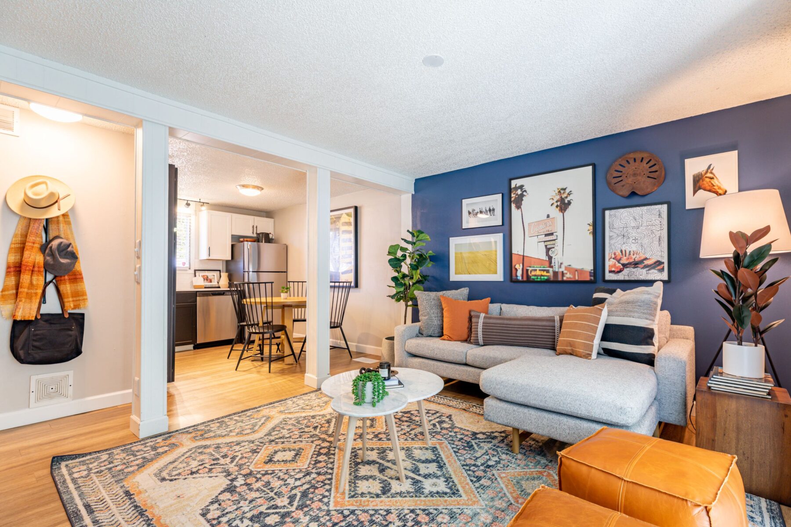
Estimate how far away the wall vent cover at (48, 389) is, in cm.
290.6
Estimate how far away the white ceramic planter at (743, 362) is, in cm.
203.5
